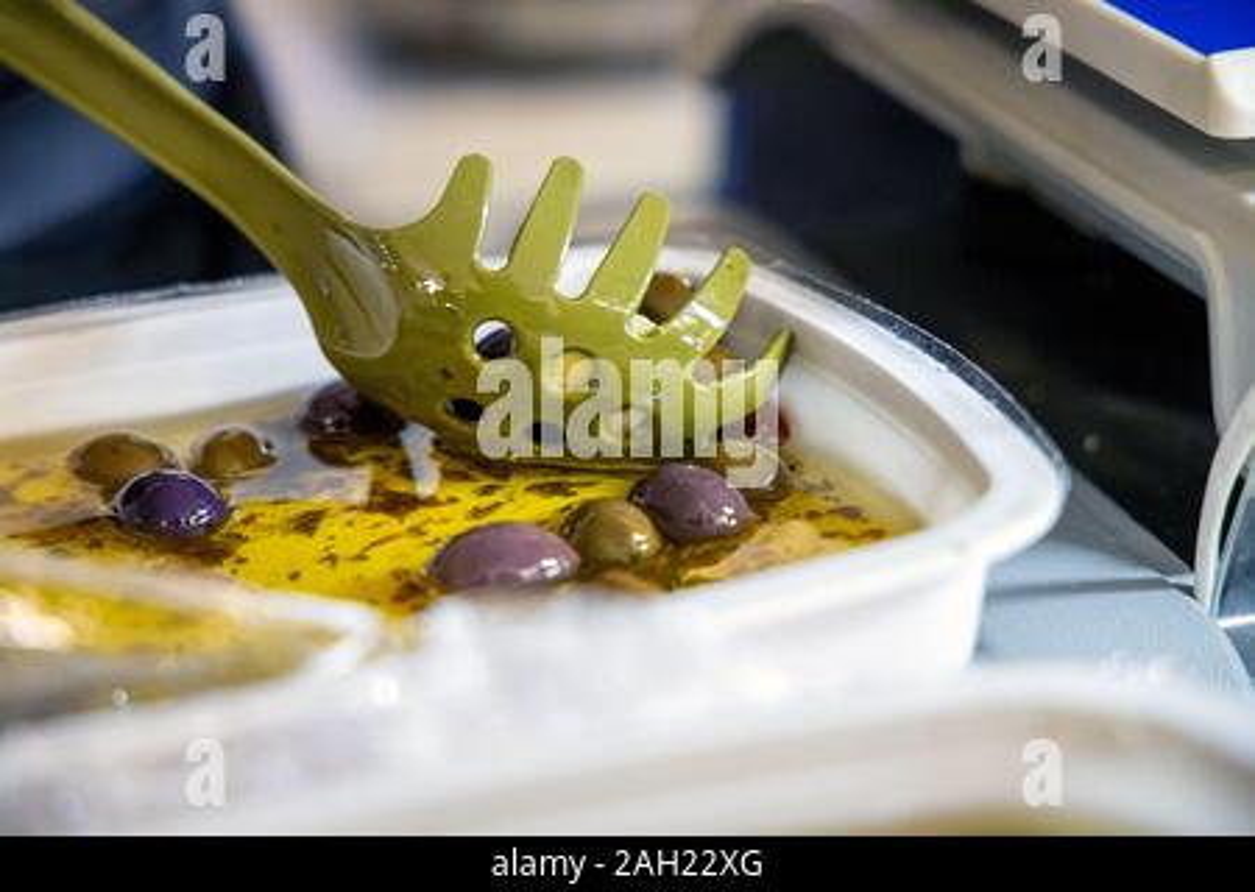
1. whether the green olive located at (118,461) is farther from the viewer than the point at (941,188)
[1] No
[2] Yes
1
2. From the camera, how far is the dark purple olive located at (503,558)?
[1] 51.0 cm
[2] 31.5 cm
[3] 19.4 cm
1
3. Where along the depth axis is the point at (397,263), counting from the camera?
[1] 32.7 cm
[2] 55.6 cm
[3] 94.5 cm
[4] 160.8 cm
2
